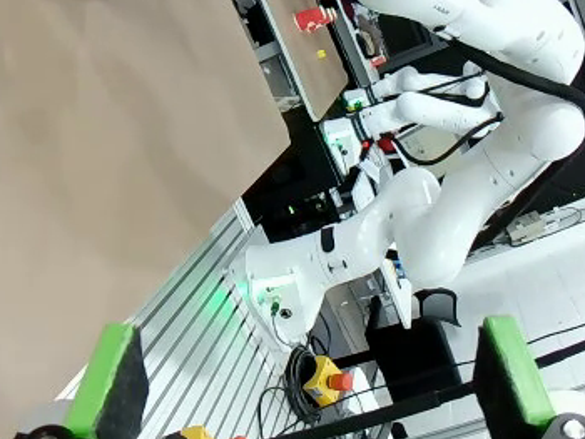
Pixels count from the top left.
If I'm looking through this camera, how far away is point <181, 30>?
Point <181, 30> sits about 89 cm away.
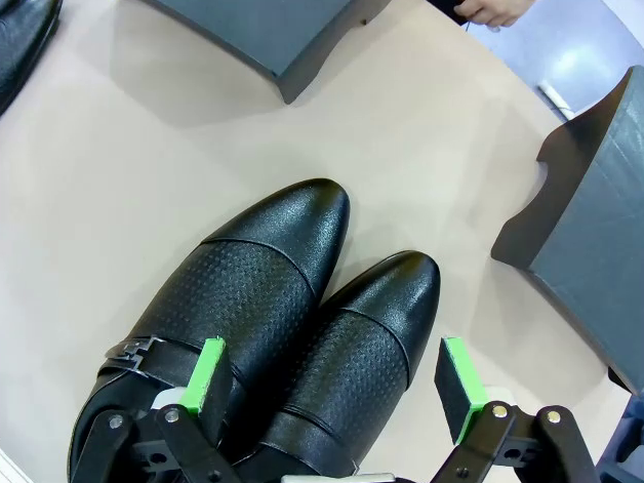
If I'm looking through this camera, how far away is point <186, 199>?
Point <186, 199> sits about 26 cm away.
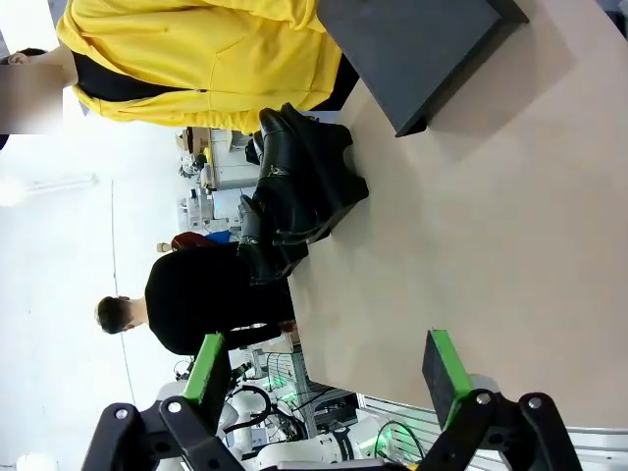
If I'm looking through this camera, how far away is point <24, 205>?
Point <24, 205> sits about 373 cm away.
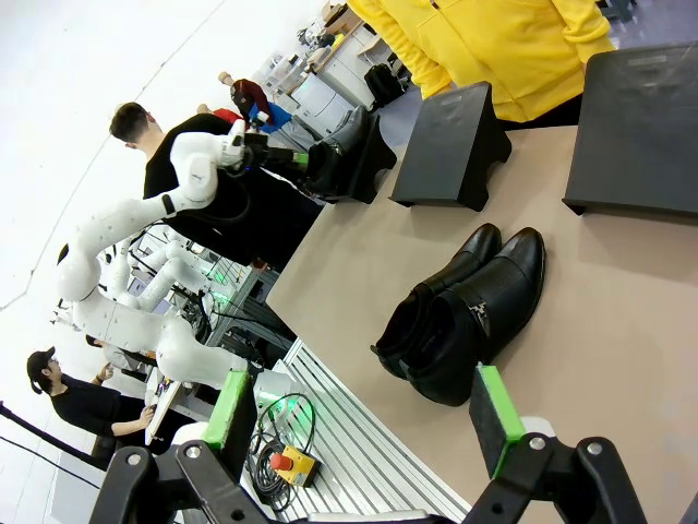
If I'm looking through this camera, how far away is point <204, 64>?
Point <204, 64> sits about 393 cm away.
